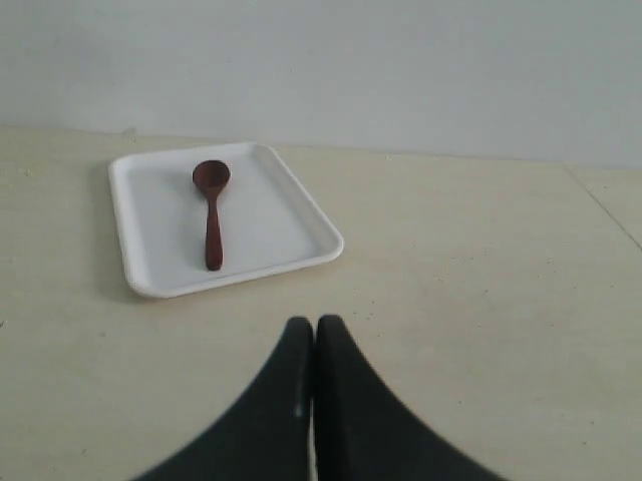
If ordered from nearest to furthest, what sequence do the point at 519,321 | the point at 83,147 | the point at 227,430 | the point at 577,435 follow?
the point at 227,430 → the point at 577,435 → the point at 519,321 → the point at 83,147

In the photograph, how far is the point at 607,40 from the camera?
1.963 feet

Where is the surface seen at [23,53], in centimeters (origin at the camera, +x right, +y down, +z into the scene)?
(-35.9, -20.2, 60.8)

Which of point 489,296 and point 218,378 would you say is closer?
point 218,378

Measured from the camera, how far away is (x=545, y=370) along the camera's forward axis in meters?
0.376

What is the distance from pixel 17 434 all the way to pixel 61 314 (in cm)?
10.4

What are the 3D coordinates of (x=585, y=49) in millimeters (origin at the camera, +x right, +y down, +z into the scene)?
(323, -206, 605)

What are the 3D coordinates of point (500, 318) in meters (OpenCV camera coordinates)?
(0.154, 0.084, 0.421)

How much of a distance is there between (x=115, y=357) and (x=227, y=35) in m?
0.401

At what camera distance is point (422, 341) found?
0.392 metres

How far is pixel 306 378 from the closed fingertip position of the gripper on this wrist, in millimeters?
33

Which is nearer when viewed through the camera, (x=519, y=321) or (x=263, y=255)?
(x=519, y=321)

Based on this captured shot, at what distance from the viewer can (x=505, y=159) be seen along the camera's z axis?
69.6 cm

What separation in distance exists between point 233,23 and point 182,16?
0.059m

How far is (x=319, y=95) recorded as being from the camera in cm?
64.0

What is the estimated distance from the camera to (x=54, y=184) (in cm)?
54.9

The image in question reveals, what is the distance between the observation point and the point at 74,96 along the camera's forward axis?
0.638m

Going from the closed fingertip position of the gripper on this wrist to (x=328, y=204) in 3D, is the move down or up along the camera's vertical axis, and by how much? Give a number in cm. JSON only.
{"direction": "up", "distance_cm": 4.9}

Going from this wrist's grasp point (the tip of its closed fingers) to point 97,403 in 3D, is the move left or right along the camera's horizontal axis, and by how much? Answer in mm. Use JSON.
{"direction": "left", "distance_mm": 143}

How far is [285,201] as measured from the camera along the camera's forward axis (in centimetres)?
55.3

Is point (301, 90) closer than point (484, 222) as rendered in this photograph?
No

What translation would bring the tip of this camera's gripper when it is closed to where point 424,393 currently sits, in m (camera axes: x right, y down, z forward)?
(0.075, 0.091, 0.230)

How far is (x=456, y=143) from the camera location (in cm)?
68.0

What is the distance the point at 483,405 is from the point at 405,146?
408 millimetres

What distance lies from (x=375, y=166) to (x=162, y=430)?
43.2 cm

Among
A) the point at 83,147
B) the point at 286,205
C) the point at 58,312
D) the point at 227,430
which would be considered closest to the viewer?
the point at 227,430

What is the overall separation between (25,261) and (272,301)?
221 millimetres
